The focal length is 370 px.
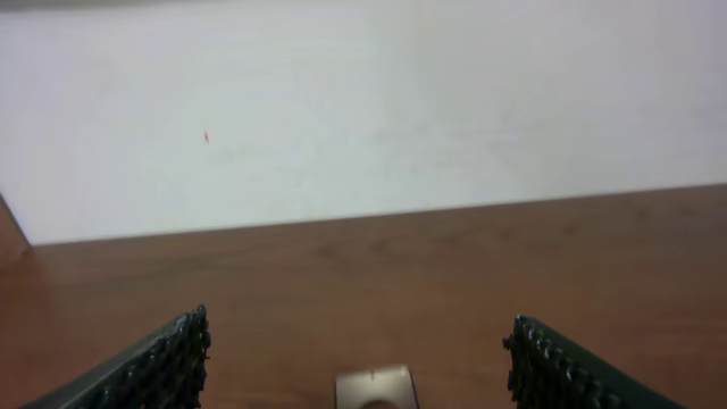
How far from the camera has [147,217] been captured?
25.01 inches

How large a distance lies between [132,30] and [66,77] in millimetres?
124

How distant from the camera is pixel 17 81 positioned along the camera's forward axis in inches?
20.73

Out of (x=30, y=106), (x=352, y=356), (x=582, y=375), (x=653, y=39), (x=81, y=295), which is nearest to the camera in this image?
(x=582, y=375)

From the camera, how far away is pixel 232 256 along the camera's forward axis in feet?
1.89

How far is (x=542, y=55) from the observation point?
22.58 inches

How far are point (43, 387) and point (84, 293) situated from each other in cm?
15.9

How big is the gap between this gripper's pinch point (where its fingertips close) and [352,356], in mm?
330

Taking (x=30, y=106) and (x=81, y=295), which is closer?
(x=81, y=295)

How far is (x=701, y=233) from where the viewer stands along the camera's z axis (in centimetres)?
56.6

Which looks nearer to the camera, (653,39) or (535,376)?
(535,376)

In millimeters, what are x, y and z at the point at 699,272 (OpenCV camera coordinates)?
(446, 90, 489)

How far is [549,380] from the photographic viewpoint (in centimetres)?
7.9

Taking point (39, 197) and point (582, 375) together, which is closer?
point (582, 375)

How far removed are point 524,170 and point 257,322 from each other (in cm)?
50.9

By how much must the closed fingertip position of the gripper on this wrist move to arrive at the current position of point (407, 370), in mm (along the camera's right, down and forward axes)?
(42, 133, 273)

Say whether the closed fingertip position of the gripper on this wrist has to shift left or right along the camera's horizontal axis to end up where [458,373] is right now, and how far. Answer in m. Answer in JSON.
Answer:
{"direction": "right", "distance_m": 0.094}

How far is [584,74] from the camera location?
593mm

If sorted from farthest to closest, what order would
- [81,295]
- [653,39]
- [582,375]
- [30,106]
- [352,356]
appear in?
[653,39] > [30,106] > [81,295] > [352,356] > [582,375]

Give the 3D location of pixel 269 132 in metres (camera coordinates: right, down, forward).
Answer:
(-0.154, -0.116, 0.590)

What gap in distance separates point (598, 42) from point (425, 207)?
37.8 cm

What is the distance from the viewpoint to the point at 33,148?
0.57m

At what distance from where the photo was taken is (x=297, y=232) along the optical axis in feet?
2.07

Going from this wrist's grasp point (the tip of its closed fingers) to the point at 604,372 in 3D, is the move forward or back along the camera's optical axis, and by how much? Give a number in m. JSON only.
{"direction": "back", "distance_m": 0.029}

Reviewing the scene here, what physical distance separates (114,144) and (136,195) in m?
0.09

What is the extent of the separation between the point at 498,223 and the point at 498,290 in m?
0.17

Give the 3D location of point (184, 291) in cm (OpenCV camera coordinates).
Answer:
(-25.1, 12.0, 50.7)
